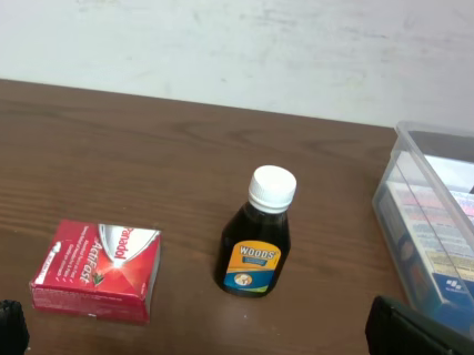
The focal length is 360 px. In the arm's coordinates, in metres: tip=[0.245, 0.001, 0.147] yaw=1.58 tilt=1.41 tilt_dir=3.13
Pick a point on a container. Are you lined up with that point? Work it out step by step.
Container: at (465, 290)
Going straight down, the gripper lands: below the image
Error right in the image ≈ 0.229 m
Error up in the image ≈ 0.121 m
Image right, in the arm's axes = (cos(yaw), sin(yaw)) = (cos(1.58), sin(1.58)) = (-0.009, 1.000)
Image up, in the arm's axes = (-sin(yaw), cos(yaw)) = (-1.000, -0.009)
Move = error right · image right + error up · image up = 0.229 · (-0.009, 1.000) + 0.121 · (-1.000, -0.009) = (-0.123, 0.228) m
New position = tip + move = (0.245, 0.001) + (-0.123, 0.228) = (0.122, 0.229) m
Distance to move = √((-0.123)² + 0.228²) = 0.259 m
Lined up (within 0.02 m)? 0.259 ≥ 0.02, so no
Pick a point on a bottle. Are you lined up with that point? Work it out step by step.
Bottle: at (255, 243)
Going straight down, the gripper lands: below the image
Error right in the image ≈ 0.062 m
Error up in the image ≈ 0.132 m
Image right, in the arm's axes = (cos(yaw), sin(yaw)) = (cos(1.58), sin(1.58)) = (-0.009, 1.000)
Image up, in the arm's axes = (-sin(yaw), cos(yaw)) = (-1.000, -0.009)
Move = error right · image right + error up · image up = 0.062 · (-0.009, 1.000) + 0.132 · (-1.000, -0.009) = (-0.133, 0.061) m
New position = tip + move = (0.245, 0.001) + (-0.133, 0.061) = (0.112, 0.062) m
Distance to move = √((-0.133)² + 0.061²) = 0.146 m
Lined up (within 0.02 m)? 0.146 ≥ 0.02, so no
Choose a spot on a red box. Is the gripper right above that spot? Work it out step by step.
Red box: at (94, 277)
Going straight down, the gripper lands: below the image
Error right in the image ≈ -0.051 m
Error up in the image ≈ 0.116 m
Image right, in the arm's axes = (cos(yaw), sin(yaw)) = (cos(1.58), sin(1.58)) = (-0.009, 1.000)
Image up, in the arm's axes = (-sin(yaw), cos(yaw)) = (-1.000, -0.009)
Move = error right · image right + error up · image up = -0.051 · (-0.009, 1.000) + 0.116 · (-1.000, -0.009) = (-0.116, -0.052) m
New position = tip + move = (0.245, 0.001) + (-0.116, -0.052) = (0.129, -0.051) m
Distance to move = √((-0.116)² + (-0.052)²) = 0.127 m
Lined up (within 0.02 m)? 0.127 ≥ 0.02, so no
